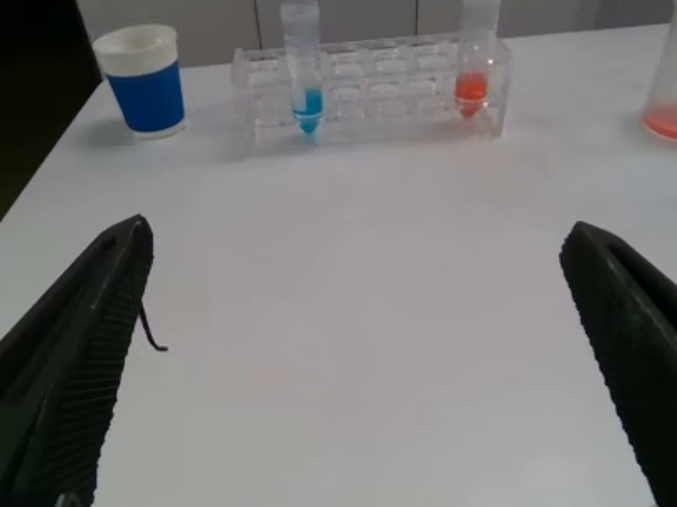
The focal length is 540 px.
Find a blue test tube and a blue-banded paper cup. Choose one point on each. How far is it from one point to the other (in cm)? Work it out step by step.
Blue test tube: pixel (300, 10), depth ~ 43.7 cm
Blue-banded paper cup: pixel (137, 52), depth ~ 47.9 cm
Offset across the image ~ 14.7 cm
Depth offset = 47.9 - 43.7 = 4.2 cm
Straight-line distance = sqrt(offset across the image**2 + depth offset**2) = sqrt(14.7**2 + 4.2**2) = 15.3 cm
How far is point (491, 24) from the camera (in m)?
0.440
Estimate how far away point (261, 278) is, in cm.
37.0
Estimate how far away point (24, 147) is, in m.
2.325
